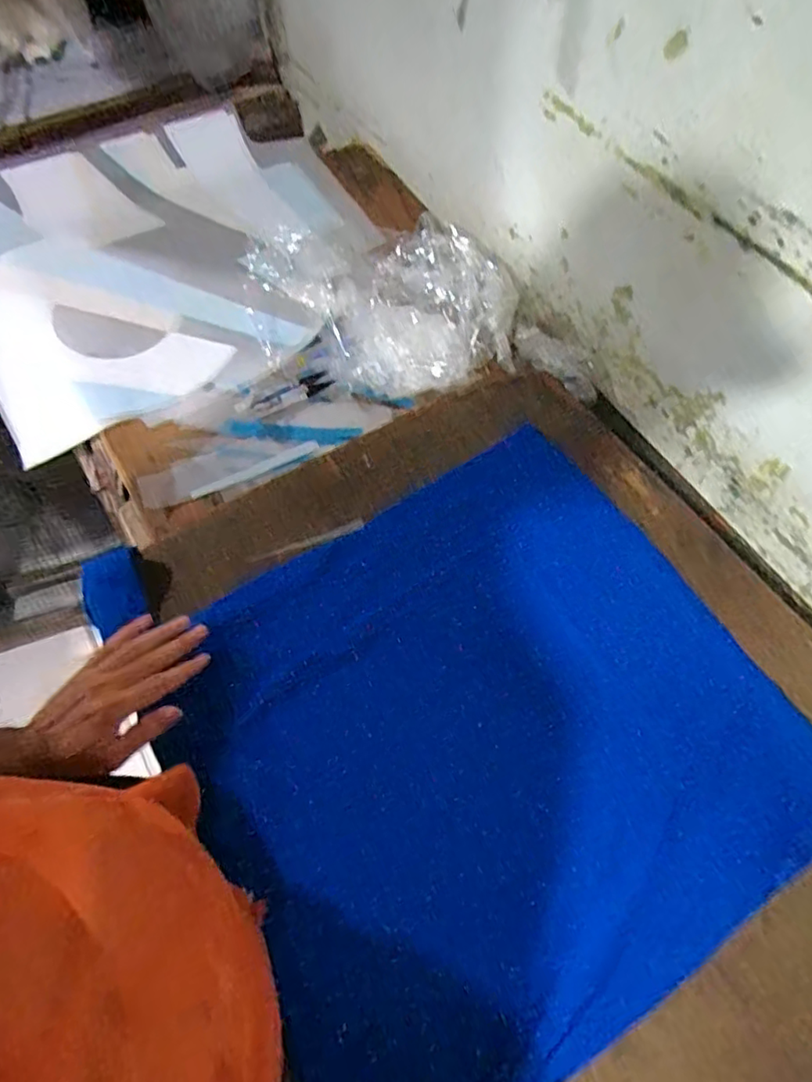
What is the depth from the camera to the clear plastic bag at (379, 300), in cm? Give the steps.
Opposite edges: (267, 288), (502, 265)
Physical size across the view ≈ 31.7 cm
Size in pixels = √((502 - 267)² + (288 - 265)²) = 236 px
Focal length ≈ 590 px
Depth = focal length · physical size / size in pixels = 590 · 31.7 / 236 = 79.2 cm
